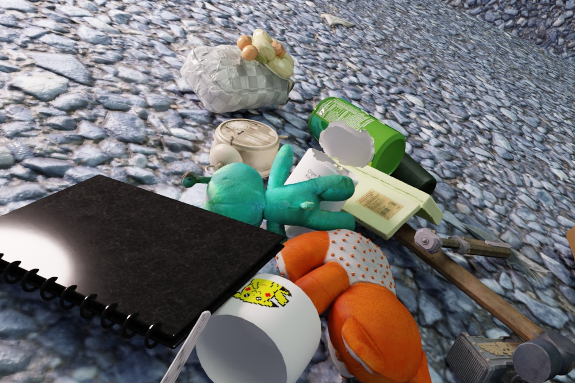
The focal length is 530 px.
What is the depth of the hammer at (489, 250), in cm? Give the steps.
Edge pixels: (414, 235), (548, 270)
Real size across the line of sight ≈ 18.3 cm
Size in the image = √((548 - 414)² + (270 - 235)²) = 138 px
Distance from the camera = focal length · real size / size in the image = 530 · 18.3 / 138 = 70.3 cm
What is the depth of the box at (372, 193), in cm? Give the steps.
Edge pixels: (302, 159), (437, 224)
Real size across the line of sight ≈ 20.4 cm
Size in the image = √((437 - 302)² + (224 - 159)²) = 150 px
Distance from the camera = focal length · real size / size in the image = 530 · 20.4 / 150 = 72.1 cm
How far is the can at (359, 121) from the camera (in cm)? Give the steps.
Edge pixels: (312, 110), (403, 156)
Real size across the line of sight ≈ 15.9 cm
Size in the image = √((403 - 312)² + (156 - 110)²) = 102 px
Distance from the camera = focal length · real size / size in the image = 530 · 15.9 / 102 = 82.6 cm
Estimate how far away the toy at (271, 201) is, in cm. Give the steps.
Edge pixels: (205, 199), (354, 187)
Real size across the line of sight ≈ 16.3 cm
Size in the image = √((354 - 205)² + (199 - 187)²) = 149 px
Distance from the camera = focal length · real size / size in the image = 530 · 16.3 / 149 = 58.0 cm
